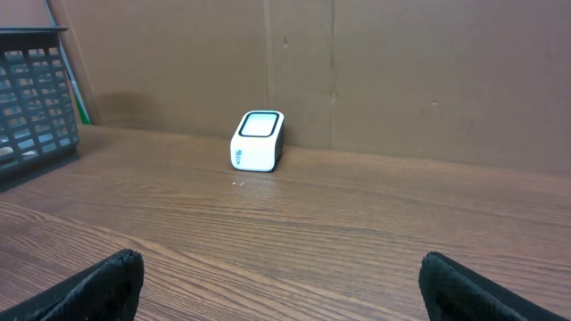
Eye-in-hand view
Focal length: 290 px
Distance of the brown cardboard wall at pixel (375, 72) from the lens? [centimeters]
Approx. 55.5 cm.
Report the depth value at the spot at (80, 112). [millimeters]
Approx. 965 mm.
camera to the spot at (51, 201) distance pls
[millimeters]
Approx. 503 mm.
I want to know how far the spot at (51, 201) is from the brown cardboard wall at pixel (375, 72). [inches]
Approx. 25.0 in.
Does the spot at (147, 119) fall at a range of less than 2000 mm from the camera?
Yes.
